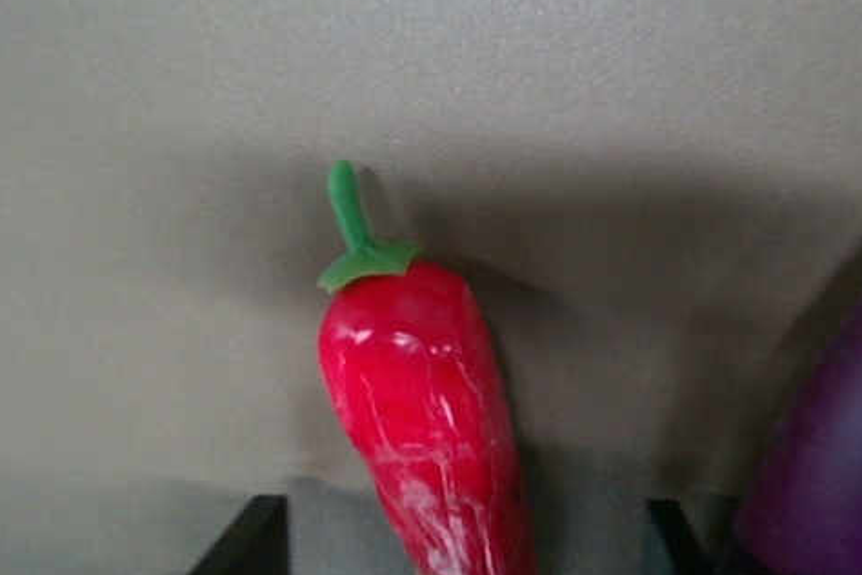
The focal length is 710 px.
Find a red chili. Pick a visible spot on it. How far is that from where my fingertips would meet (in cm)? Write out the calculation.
Where the fingertips would meet: pixel (467, 522), depth ≈ 16.4 cm
Red chili: pixel (424, 430), depth ≈ 12.6 cm
Ahead = object depth − fingertip depth = 12.6 − 16.4 = -3.8 cm
Right of the fingertips ≈ -0.5 cm
Down from the fingertips ≈ -3.1 cm
Distance = √(ahead² + right² + down²) = √((-3.8)² + (-0.5)² + (-3.1)²) = 4.9 cm
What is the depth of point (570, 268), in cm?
14.1
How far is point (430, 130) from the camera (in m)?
0.135
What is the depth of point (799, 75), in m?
0.130
